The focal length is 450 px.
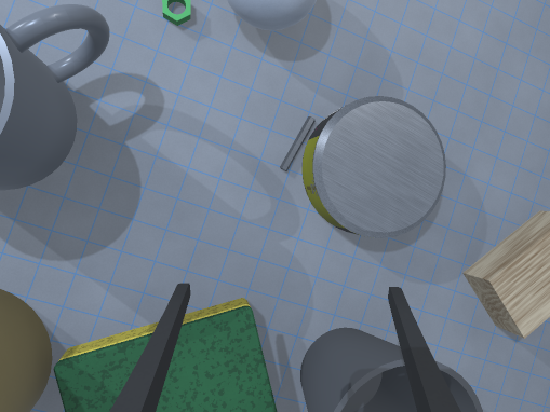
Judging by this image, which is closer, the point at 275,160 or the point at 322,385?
the point at 322,385

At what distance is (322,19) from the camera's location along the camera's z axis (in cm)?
29.0

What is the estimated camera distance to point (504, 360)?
32.3 centimetres

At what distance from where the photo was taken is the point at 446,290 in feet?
1.025

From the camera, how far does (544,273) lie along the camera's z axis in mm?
293

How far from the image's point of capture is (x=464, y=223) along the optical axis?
31.3 cm

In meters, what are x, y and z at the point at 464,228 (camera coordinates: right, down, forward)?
(0.133, 0.015, 0.313)

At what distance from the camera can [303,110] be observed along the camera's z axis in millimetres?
289

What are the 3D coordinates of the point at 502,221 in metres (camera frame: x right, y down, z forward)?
(0.163, 0.011, 0.319)

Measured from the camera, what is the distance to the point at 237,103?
0.281 meters

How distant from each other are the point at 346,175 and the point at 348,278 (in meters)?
0.077

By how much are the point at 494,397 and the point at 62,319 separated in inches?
11.55

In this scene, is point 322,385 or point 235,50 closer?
point 322,385

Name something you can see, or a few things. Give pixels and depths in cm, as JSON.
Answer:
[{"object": "sponge", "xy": [195, 389], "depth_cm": 25.6}, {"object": "mug", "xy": [30, 93], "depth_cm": 18.8}, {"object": "block", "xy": [534, 272], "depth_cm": 29.2}, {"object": "can", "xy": [374, 167], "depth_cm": 26.2}, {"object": "cup", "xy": [377, 402], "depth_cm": 29.4}]

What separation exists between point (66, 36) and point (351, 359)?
0.238 metres

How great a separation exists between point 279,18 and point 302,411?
24.1 centimetres

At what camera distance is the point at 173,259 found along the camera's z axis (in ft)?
0.911
